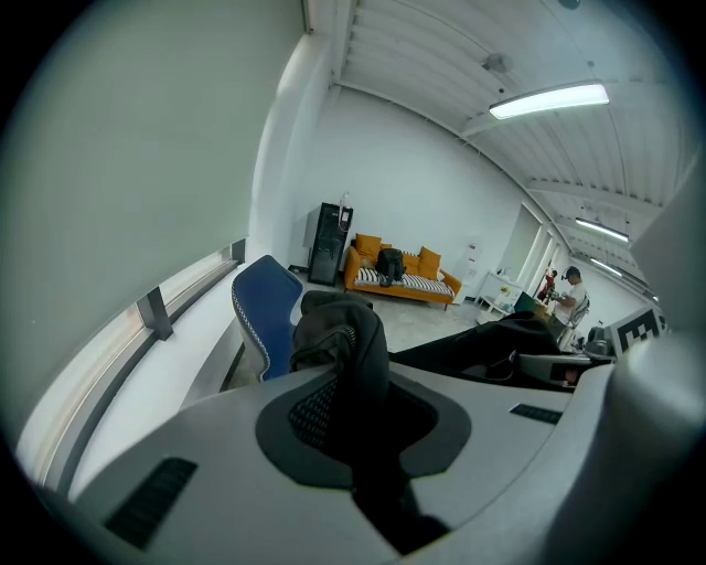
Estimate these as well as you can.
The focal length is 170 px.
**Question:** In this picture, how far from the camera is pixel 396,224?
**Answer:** 230.4 cm

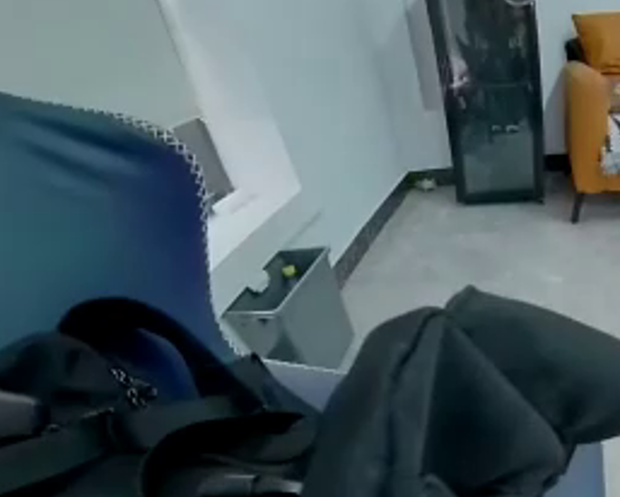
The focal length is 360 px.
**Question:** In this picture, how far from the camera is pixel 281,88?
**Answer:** 103.9 cm

